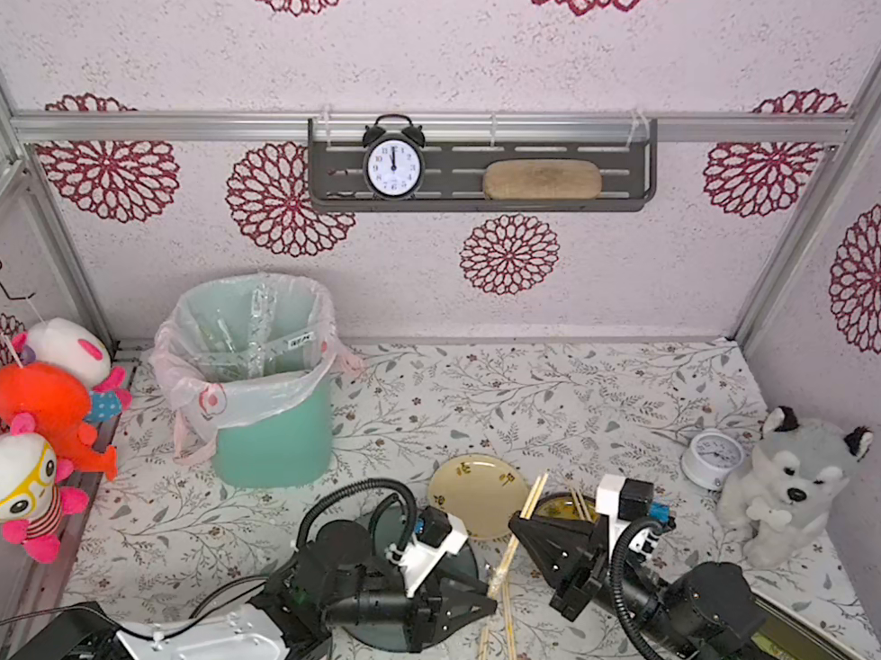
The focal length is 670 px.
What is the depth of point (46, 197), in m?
1.019
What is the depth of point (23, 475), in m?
0.817
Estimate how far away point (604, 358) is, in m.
1.220
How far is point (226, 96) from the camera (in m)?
0.927
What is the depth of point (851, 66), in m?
0.903
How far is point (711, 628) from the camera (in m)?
0.575
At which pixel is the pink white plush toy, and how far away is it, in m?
(58, 343), 0.956 m
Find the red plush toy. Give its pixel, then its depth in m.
(57, 400), 0.924 m
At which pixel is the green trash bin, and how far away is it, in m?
(250, 355), 0.923 m
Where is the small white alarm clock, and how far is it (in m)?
(713, 454), 1.034 m
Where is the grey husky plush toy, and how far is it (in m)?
(786, 493), 0.855 m
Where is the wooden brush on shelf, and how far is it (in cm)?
(502, 180), 92.5 cm
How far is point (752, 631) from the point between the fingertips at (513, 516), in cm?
23.3
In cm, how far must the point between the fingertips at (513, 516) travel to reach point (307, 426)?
29.1
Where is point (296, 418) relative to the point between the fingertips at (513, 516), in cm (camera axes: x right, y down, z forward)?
-24.6, -9.9, 14.9
